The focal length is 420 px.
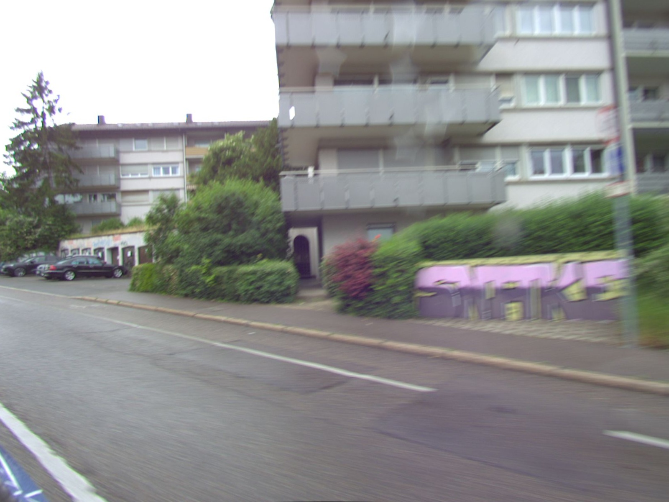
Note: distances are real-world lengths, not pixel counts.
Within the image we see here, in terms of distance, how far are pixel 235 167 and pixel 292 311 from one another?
1864 centimetres

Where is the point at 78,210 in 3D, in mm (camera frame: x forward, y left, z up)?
(42338, 26152, 4057)

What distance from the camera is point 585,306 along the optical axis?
765 cm

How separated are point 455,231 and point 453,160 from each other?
6633mm

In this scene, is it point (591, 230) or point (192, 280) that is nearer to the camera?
point (591, 230)

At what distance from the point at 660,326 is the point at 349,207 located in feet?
30.8

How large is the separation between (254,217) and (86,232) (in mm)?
35970

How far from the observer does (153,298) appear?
14846mm

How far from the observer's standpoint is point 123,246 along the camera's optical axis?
2970 cm

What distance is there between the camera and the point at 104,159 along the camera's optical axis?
4288cm

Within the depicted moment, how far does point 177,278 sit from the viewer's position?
14.6 m

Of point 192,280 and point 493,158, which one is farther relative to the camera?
point 493,158

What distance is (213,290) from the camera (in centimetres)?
1318

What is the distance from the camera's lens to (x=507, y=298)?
27.7ft

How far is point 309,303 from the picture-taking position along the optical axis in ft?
40.6

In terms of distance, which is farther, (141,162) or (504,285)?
(141,162)

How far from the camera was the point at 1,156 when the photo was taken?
38031 mm

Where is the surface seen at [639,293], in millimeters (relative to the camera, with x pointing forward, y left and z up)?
(7198, -5232, -696)

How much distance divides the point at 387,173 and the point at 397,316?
26.5 feet

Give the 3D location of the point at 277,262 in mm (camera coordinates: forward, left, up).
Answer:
(15187, 2080, -420)

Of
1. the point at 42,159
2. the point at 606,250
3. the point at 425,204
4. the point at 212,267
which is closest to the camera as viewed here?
the point at 606,250

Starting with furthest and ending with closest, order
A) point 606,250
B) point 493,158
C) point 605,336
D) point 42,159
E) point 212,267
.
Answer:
point 42,159
point 493,158
point 212,267
point 606,250
point 605,336

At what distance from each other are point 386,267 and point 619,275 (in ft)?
14.2
